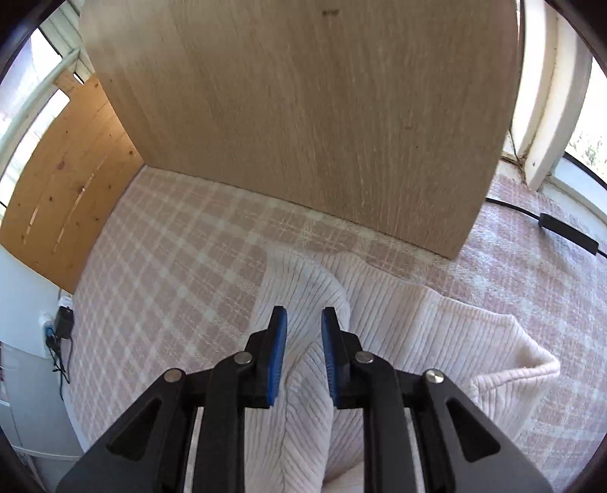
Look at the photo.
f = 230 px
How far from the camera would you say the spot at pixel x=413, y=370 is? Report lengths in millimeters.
approx. 129 mm
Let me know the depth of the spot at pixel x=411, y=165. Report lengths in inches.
approx. 5 in
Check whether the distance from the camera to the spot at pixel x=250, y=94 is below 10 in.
yes
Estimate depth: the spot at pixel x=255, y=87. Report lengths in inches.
approx. 5 in
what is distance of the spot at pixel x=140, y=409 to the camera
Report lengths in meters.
approx. 0.05 m
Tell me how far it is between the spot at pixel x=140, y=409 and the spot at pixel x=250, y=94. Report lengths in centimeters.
approx. 19 cm
